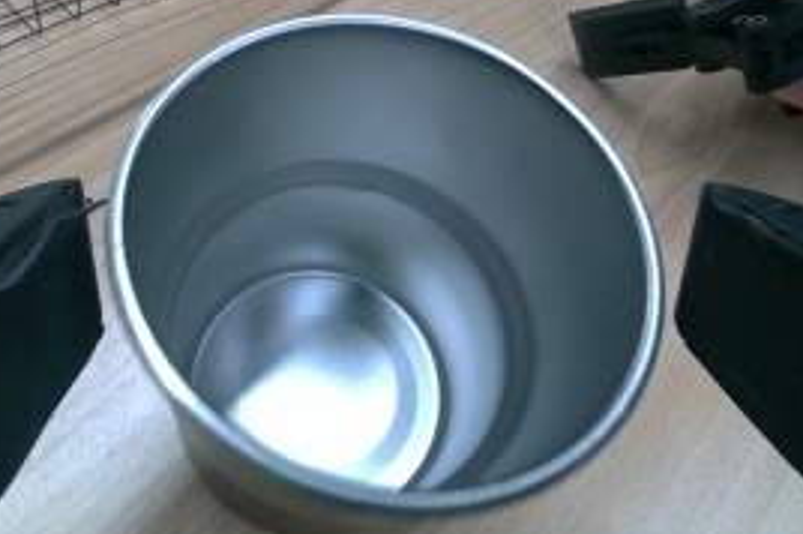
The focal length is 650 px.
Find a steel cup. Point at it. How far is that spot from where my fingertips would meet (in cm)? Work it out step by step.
Where the fingertips would meet: pixel (376, 191), depth ≈ 10.8 cm
Steel cup: pixel (388, 265), depth ≈ 14.7 cm
Ahead = object depth - fingertip depth = 14.7 - 10.8 = 3.9 cm
Right of the fingertips ≈ 0.4 cm
Down from the fingertips ≈ 1.5 cm
Total distance = √(ahead² + right² + down²) = √(3.9² + 0.4² + 1.5²) = 4.2 cm
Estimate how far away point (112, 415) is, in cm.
15.0
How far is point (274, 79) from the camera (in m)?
0.11
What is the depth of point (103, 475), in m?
0.14
